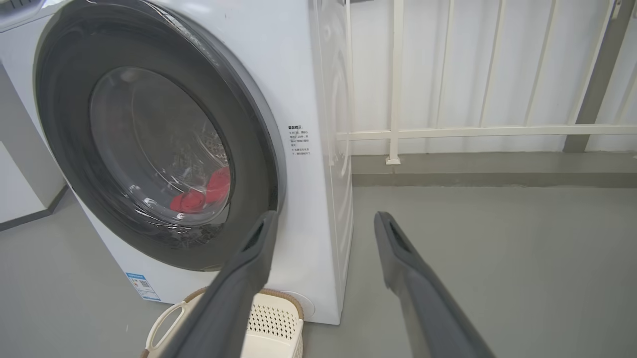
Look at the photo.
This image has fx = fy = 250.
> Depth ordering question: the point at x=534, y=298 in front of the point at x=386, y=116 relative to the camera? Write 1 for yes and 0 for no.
1
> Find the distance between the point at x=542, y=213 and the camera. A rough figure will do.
about 892 mm
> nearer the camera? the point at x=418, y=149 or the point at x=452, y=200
the point at x=452, y=200
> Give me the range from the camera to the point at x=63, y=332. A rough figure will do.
about 667 mm
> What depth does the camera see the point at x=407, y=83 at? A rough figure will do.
about 1145 mm
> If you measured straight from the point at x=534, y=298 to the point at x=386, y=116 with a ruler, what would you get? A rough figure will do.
about 928 mm
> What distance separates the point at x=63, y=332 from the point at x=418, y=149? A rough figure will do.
about 1581 mm
